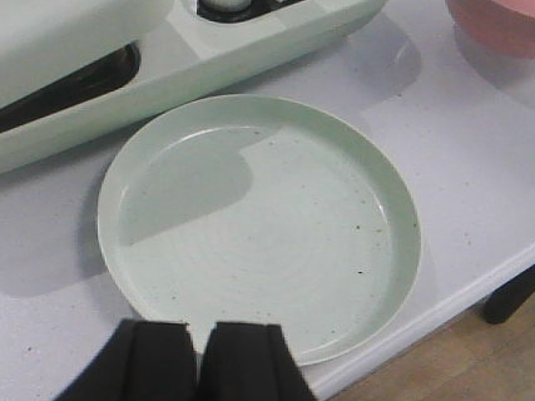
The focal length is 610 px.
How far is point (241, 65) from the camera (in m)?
0.38
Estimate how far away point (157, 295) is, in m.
0.34
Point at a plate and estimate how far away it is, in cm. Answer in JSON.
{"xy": [252, 209], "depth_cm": 37.0}
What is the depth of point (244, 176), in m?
0.38
